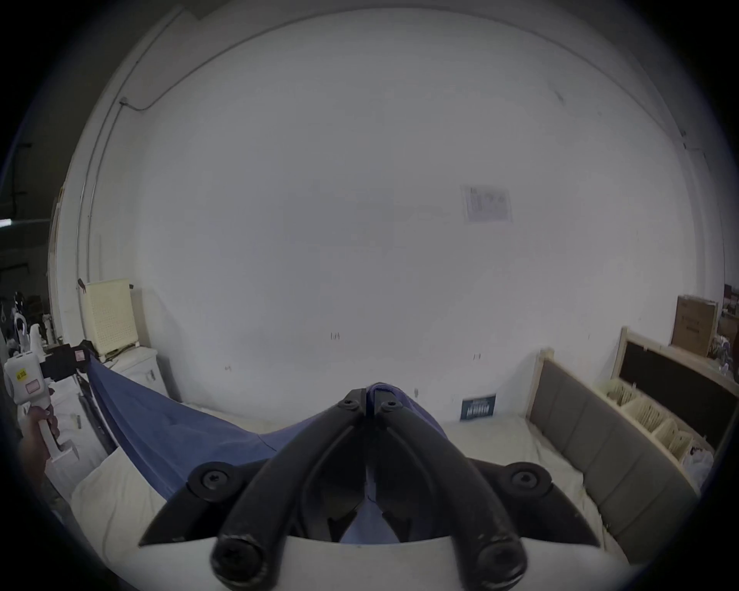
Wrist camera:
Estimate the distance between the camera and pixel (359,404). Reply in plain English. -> By my estimate, pixel (359,404) is 9.3 centimeters from the camera.
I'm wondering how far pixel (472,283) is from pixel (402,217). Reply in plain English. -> Going straight from pixel (402,217) to pixel (472,283) covers 38.4 centimeters.
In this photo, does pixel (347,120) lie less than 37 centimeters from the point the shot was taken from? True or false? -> False.
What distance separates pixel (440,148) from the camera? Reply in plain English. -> Pixel (440,148) sits 75.6 centimeters from the camera.
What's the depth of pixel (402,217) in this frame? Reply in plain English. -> The z-distance from the camera to pixel (402,217) is 81.5 centimeters.
